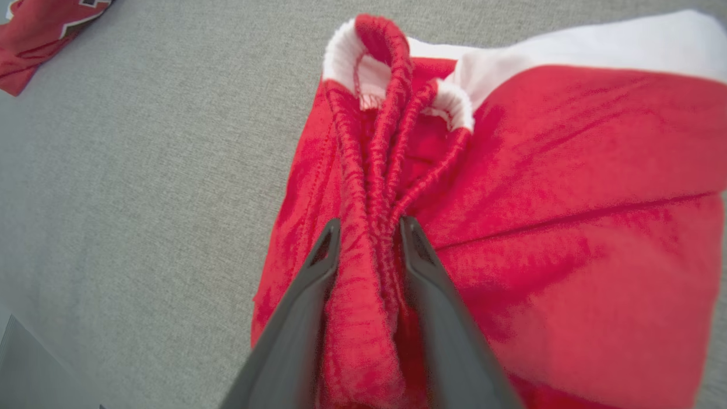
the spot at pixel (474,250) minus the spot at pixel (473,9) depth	-0.044 m.
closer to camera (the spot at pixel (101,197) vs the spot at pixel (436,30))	The spot at pixel (436,30).
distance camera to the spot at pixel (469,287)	0.104 m.
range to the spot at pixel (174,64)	0.200 m.
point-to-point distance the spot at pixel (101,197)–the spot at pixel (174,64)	0.107 m.
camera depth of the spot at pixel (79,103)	0.223 m.
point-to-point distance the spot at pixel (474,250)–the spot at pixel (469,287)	0.014 m.
